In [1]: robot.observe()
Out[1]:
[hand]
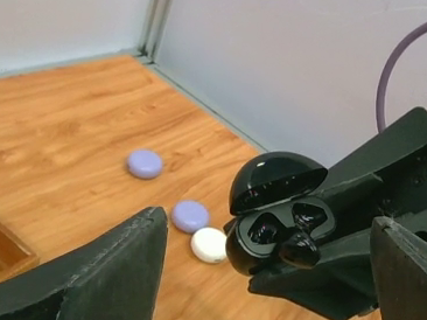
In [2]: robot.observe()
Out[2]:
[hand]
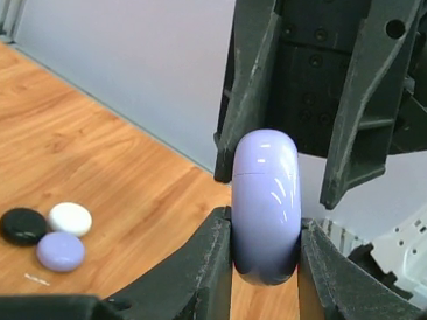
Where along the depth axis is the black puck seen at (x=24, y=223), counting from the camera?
Around 519 mm
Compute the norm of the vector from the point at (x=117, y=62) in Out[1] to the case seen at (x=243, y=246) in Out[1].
Around 756 mm
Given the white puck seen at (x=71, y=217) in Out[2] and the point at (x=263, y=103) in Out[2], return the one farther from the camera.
The white puck seen at (x=71, y=217) in Out[2]
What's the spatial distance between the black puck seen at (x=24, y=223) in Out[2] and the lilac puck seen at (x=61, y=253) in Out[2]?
Around 55 mm
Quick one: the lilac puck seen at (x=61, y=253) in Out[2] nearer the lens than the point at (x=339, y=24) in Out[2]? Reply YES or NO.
NO
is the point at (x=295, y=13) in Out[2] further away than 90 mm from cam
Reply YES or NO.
YES
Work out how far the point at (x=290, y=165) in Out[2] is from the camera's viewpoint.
Around 129 mm
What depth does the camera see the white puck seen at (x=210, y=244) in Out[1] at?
Around 564 mm
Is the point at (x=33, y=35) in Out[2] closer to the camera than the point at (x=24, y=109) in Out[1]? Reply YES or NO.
NO
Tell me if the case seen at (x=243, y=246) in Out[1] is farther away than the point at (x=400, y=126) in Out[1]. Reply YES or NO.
NO
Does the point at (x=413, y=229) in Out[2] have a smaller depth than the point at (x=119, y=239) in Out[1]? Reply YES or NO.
NO
